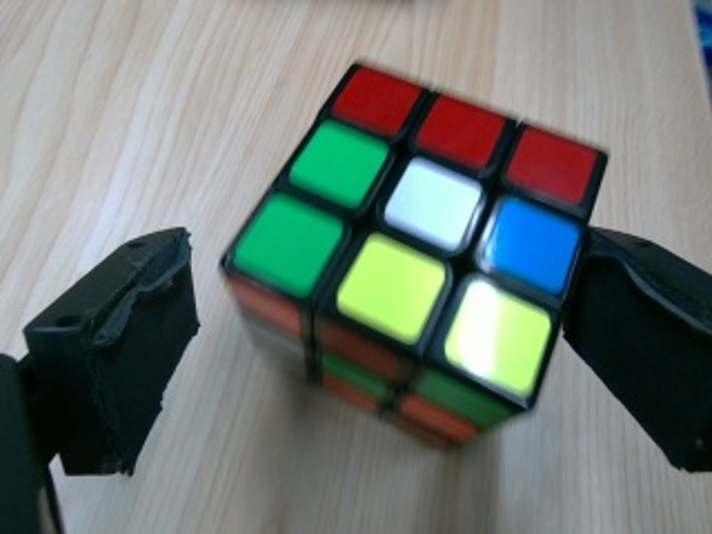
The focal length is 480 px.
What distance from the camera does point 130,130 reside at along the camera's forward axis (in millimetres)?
162

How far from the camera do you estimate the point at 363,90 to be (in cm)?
9.2

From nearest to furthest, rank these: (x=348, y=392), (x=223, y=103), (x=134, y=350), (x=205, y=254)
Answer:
(x=134, y=350), (x=348, y=392), (x=205, y=254), (x=223, y=103)

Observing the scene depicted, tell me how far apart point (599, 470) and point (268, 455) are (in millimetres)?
83

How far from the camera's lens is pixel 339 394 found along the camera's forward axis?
0.123 meters

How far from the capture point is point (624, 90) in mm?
184

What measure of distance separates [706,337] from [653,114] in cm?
15.1

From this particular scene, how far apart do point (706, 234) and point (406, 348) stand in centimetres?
13.4

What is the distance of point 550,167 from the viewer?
94mm

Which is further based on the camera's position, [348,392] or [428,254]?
[348,392]

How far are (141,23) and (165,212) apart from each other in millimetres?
92

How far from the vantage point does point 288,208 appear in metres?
0.082

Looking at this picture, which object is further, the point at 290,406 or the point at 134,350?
the point at 290,406

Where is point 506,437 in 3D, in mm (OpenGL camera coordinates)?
(38, -44, -124)

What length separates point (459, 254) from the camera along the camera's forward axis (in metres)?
0.078

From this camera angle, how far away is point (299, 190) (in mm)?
83

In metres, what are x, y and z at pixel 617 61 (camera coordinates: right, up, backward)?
(0.103, 0.081, -0.191)
